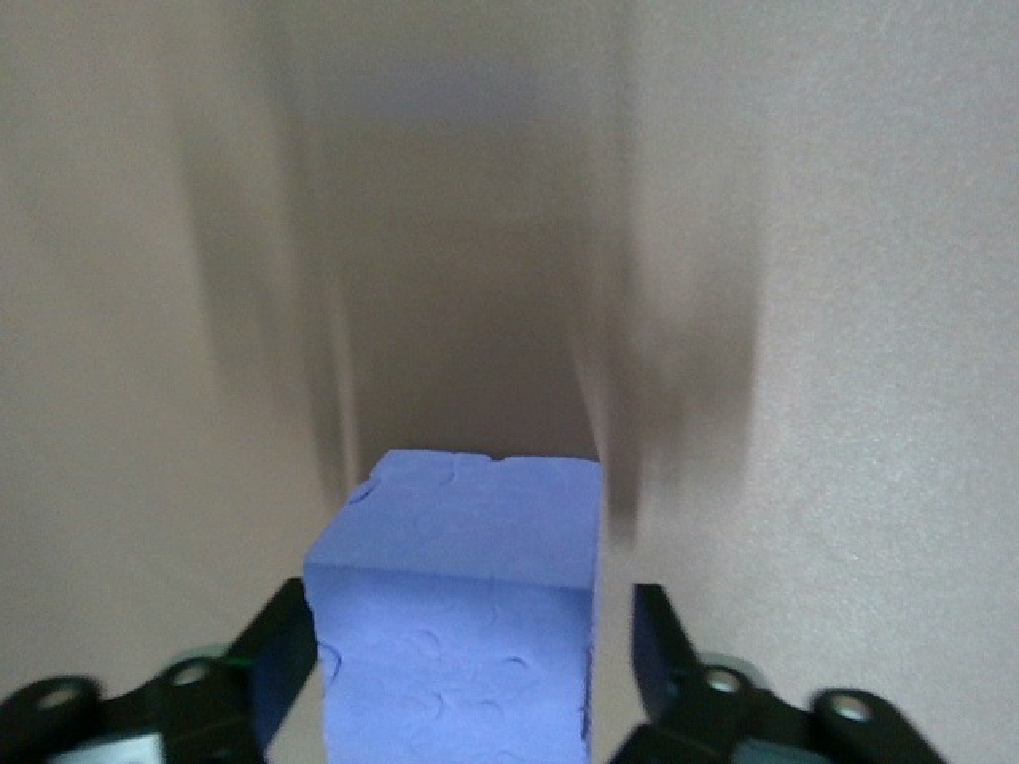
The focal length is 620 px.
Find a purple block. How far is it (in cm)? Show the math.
Pixel: (451, 576)
Endpoints: (312, 607), (593, 607)
Span in pixels = 593 − 312 = 281 px
True span ≈ 5.6 cm
Depth = focal length × true span ÷ span in pixels = 620 × 5.6 ÷ 281 = 12.4 cm
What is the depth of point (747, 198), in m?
0.137
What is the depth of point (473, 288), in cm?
16.0
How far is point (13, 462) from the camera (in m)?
0.229
